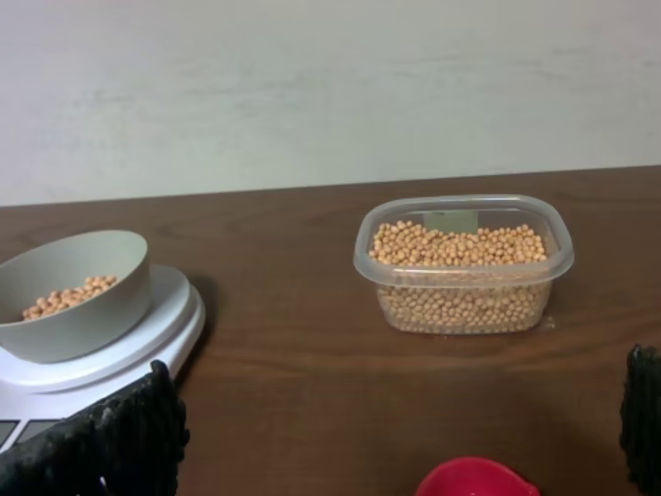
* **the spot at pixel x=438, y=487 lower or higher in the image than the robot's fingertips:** Lower.
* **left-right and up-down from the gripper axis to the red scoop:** 38 millimeters to the right / 122 millimeters down.
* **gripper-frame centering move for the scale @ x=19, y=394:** 259 millimeters to the left / 151 millimeters down.
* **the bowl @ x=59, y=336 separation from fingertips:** 288 millimeters.
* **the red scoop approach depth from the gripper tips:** 80 millimeters.
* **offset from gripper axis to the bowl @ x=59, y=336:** 215 millimeters to the left / 102 millimeters down.
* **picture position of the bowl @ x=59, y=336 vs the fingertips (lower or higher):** Higher.
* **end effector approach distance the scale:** 163 millimeters.
